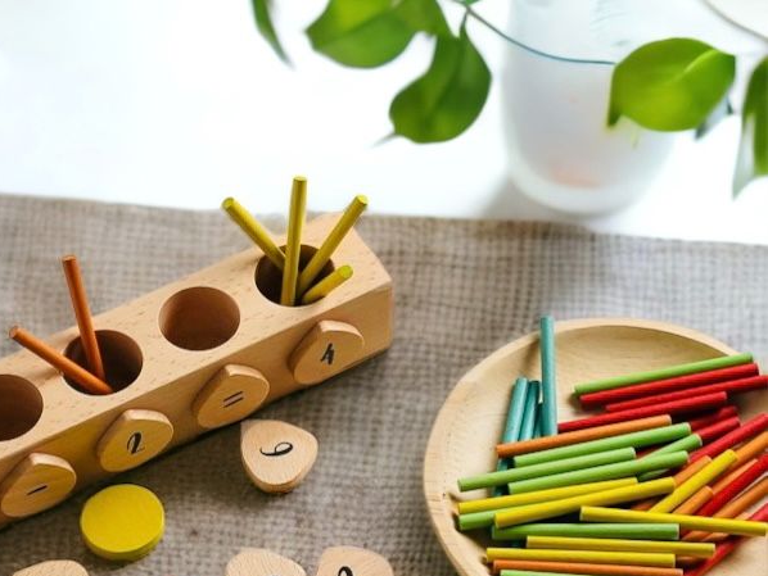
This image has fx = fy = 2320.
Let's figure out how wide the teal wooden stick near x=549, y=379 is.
Around 0.6 cm, I'd say.
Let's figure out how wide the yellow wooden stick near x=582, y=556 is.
Around 0.5 cm, I'd say.
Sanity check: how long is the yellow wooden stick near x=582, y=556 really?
It comes to about 7.7 cm.
